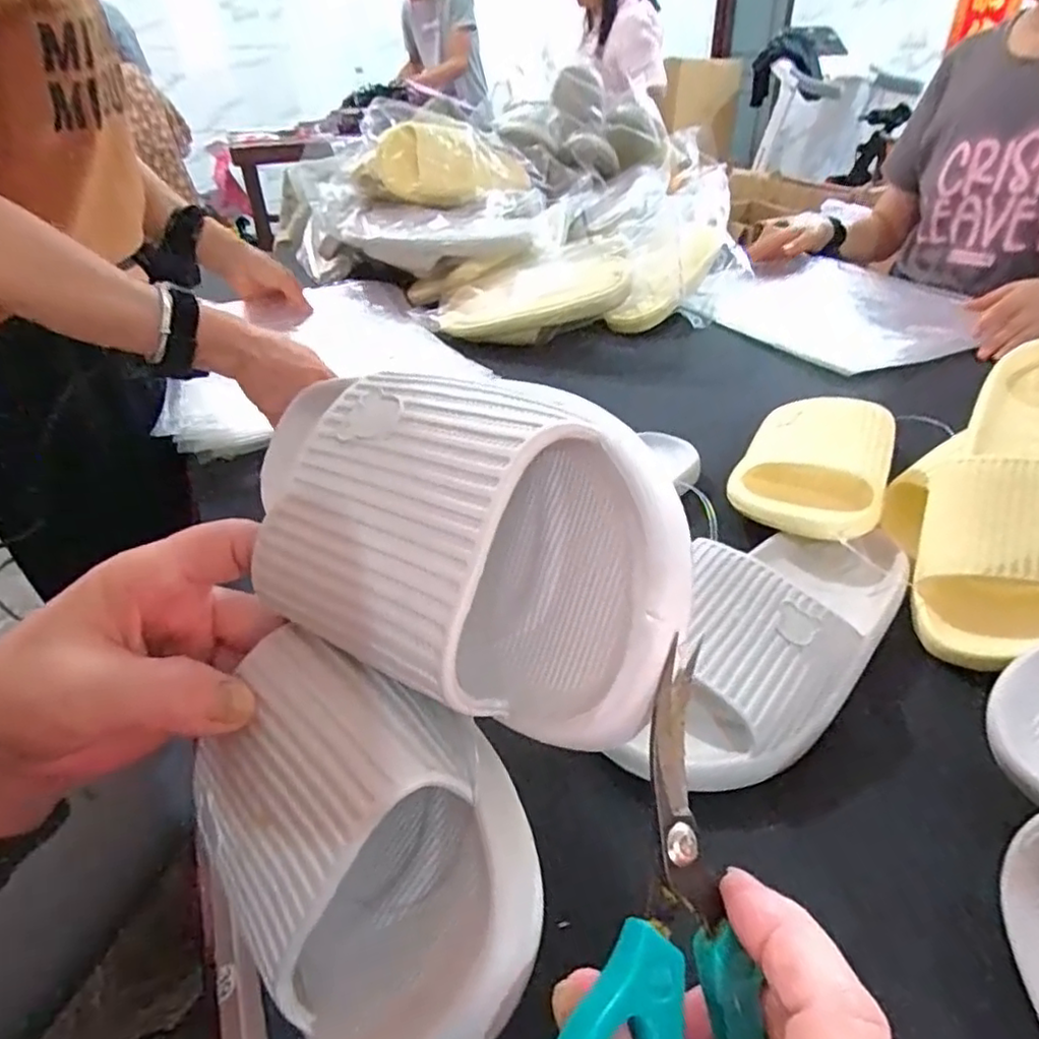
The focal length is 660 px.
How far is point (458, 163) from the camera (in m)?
0.90
